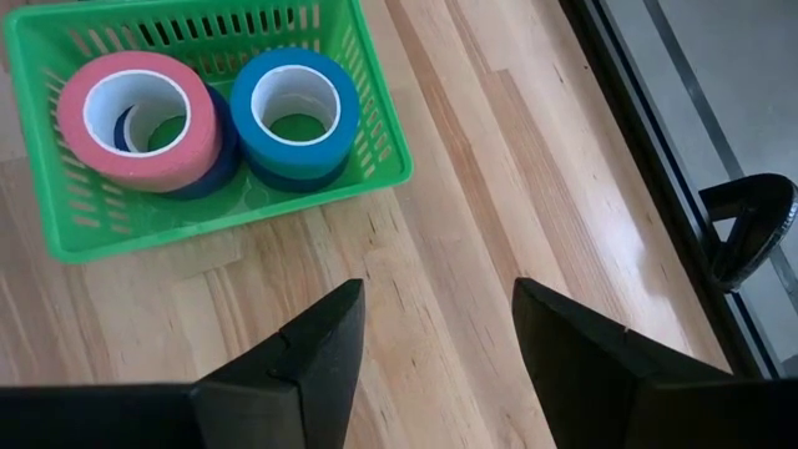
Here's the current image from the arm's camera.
Depth aside, aligning with the pink tape @ column 137, row 115 needs a move of 14 cm left and 4 cm up.
Expressed in the hand's own frame, the displacement to the blue tape @ column 296, row 106 is 7 cm left, 4 cm up and 14 cm forward.
Projected onto the approach axis, the distance from the fingertips to the pink tape @ column 137, row 115 comes to 11 cm.
